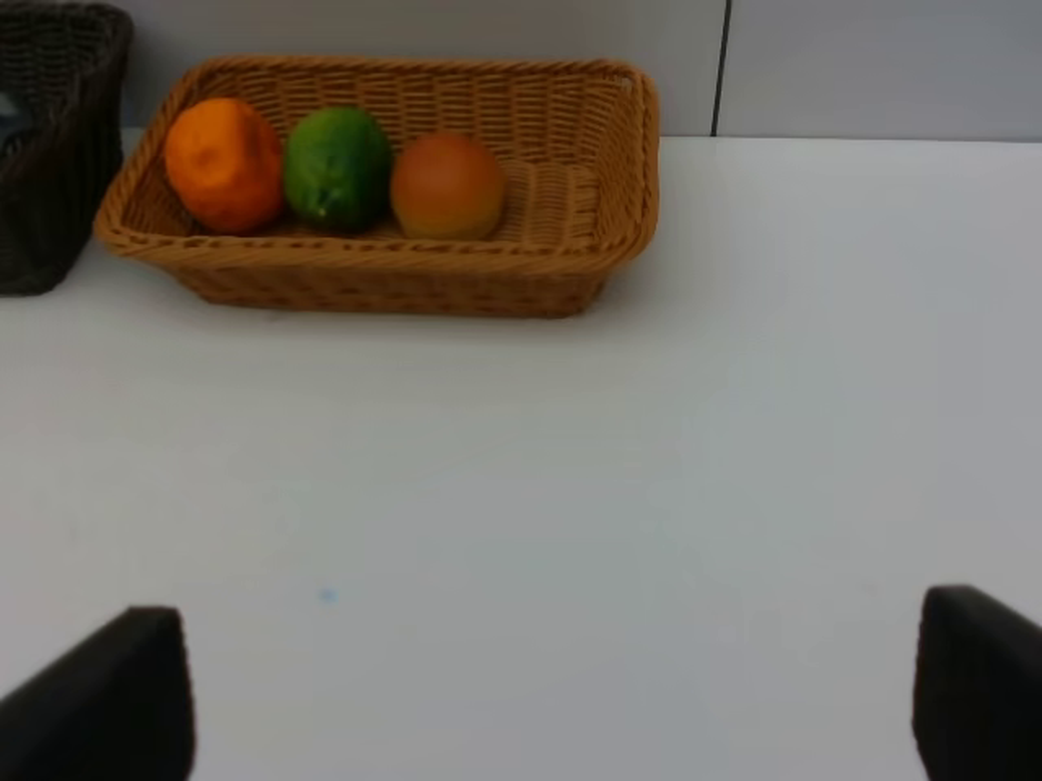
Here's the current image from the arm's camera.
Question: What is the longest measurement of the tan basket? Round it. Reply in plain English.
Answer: Best guess, 29 cm.

